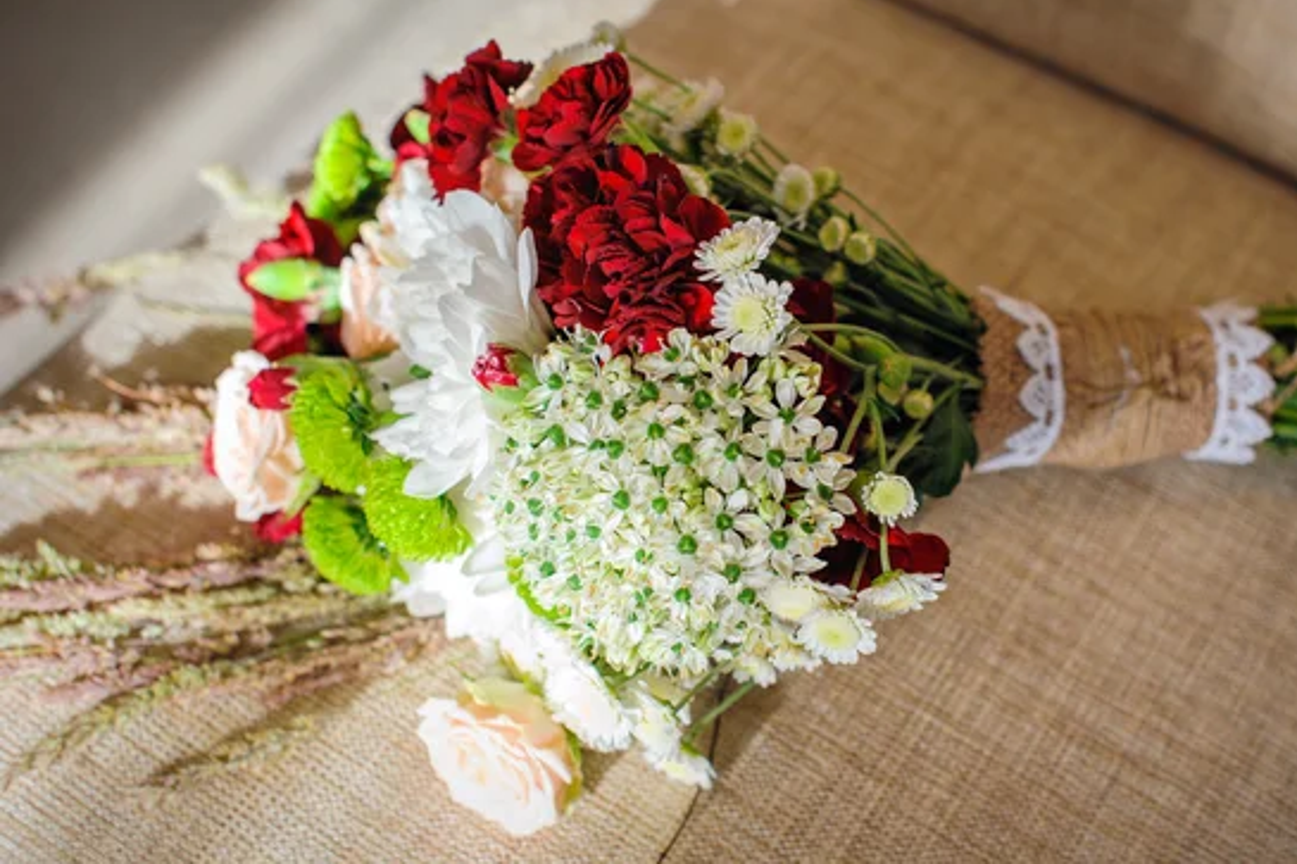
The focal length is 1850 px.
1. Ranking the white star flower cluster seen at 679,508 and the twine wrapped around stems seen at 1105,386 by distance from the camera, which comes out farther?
I'd go with the twine wrapped around stems.
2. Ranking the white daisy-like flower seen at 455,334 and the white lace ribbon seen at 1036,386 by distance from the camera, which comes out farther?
I'd go with the white lace ribbon.
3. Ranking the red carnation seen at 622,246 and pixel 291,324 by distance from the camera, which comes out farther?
I'd go with pixel 291,324.
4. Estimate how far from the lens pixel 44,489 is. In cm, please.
Close to 66.9cm.
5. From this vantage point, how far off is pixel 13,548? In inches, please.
Approximately 25.8in.
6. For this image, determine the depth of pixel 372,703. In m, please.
The depth is 0.620m.
